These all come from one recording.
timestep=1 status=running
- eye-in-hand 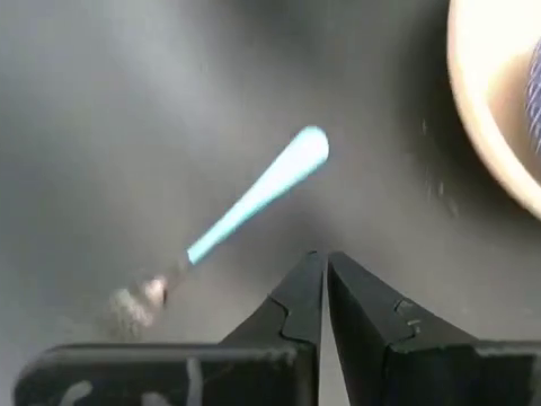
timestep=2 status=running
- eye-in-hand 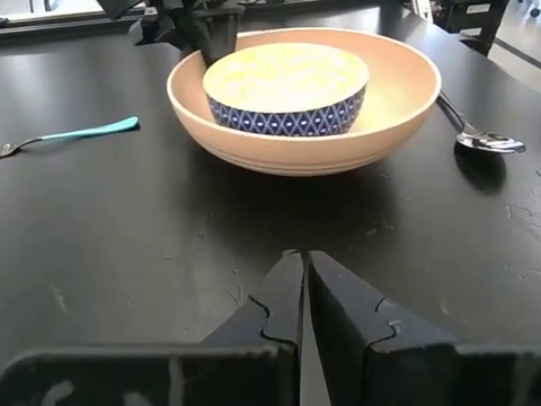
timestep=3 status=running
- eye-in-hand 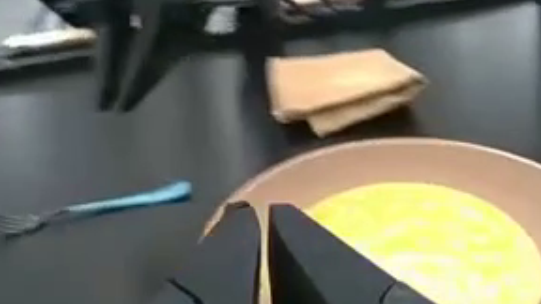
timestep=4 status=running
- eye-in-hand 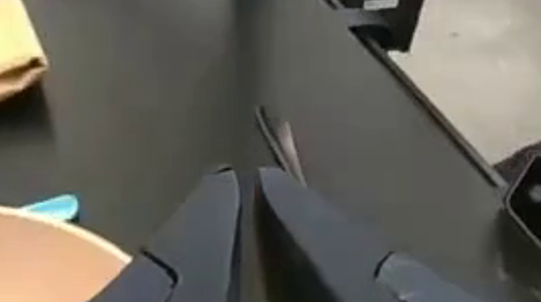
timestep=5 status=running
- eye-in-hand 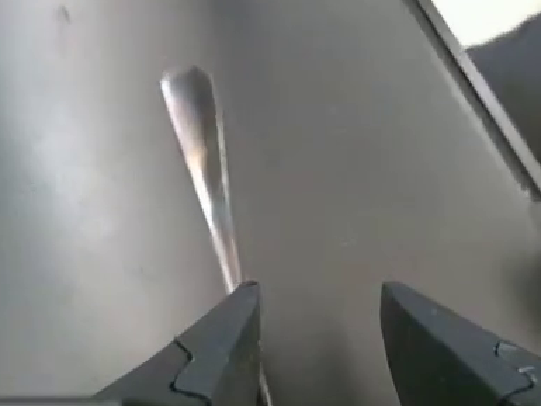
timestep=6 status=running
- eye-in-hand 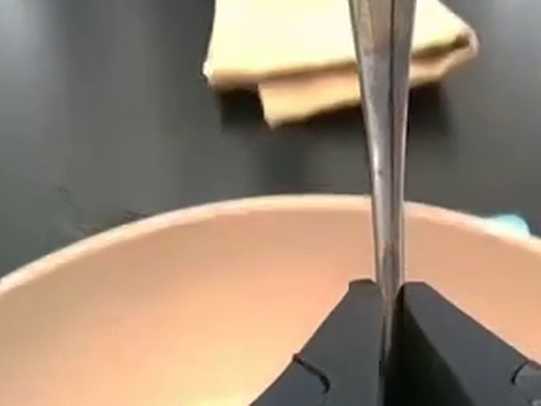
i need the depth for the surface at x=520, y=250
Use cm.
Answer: 15 cm
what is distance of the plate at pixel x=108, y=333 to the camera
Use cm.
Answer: 16 cm
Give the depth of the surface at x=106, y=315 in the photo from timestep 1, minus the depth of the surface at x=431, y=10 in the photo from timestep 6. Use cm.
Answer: -10 cm
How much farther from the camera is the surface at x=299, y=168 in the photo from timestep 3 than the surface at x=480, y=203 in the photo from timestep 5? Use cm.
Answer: 24 cm
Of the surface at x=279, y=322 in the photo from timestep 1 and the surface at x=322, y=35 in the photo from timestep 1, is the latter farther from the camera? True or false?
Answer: true
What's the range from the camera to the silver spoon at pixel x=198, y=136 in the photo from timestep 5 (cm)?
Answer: 16 cm
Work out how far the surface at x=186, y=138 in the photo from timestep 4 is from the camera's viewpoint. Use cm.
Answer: 39 cm
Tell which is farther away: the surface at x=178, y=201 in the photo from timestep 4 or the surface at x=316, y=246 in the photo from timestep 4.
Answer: the surface at x=178, y=201 in the photo from timestep 4
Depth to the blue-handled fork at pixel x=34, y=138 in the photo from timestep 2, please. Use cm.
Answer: 38 cm
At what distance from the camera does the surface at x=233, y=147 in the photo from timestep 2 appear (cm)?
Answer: 25 cm
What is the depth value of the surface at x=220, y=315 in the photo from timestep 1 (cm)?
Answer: 19 cm
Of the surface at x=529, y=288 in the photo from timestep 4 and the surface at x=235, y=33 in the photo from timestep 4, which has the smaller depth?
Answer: the surface at x=529, y=288 in the photo from timestep 4
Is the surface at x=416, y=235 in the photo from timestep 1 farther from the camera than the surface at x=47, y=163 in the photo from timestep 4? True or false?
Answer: false
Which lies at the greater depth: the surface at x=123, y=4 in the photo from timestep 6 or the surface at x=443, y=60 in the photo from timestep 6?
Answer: the surface at x=123, y=4 in the photo from timestep 6
